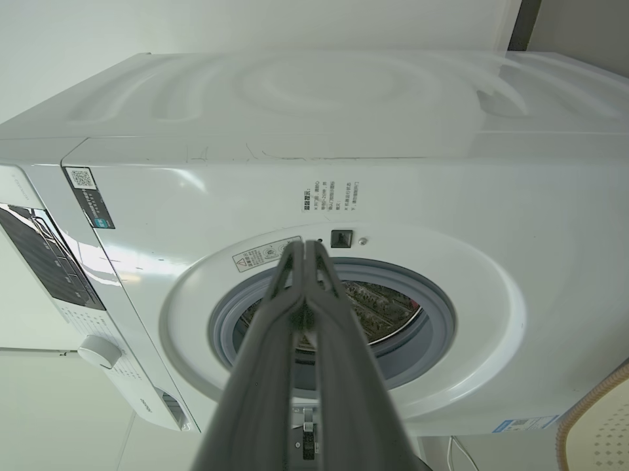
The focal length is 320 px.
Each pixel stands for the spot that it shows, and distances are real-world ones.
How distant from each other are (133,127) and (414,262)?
1.076 ft

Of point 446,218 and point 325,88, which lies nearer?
point 446,218

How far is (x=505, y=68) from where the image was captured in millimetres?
549

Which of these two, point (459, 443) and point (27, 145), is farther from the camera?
point (459, 443)

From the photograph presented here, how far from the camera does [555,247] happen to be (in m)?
0.330

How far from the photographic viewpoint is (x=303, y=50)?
0.660 metres

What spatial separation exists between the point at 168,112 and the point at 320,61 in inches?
13.08

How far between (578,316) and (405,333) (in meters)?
0.254

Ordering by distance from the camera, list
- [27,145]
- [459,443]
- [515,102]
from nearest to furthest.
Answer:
1. [27,145]
2. [515,102]
3. [459,443]

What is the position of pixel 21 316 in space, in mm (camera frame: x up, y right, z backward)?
(-320, -1156, -1199)

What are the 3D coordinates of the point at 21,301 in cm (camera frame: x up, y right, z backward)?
(-25.2, -110.5, -115.0)

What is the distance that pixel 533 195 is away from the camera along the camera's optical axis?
0.947ft

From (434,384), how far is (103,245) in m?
0.533

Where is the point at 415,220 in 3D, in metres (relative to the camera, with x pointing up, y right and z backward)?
(0.014, 0.093, -0.302)

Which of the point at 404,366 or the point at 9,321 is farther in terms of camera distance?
the point at 9,321

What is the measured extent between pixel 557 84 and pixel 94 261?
64.3 centimetres

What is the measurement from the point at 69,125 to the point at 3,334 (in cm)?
151.3

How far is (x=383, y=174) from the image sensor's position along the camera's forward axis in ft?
0.887

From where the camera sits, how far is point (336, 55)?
24.71 inches

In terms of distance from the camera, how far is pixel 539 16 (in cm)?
70.3

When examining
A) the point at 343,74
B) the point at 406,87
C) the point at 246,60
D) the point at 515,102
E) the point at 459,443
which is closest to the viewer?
the point at 515,102

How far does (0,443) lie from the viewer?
1.011 metres

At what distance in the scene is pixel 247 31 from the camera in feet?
2.345
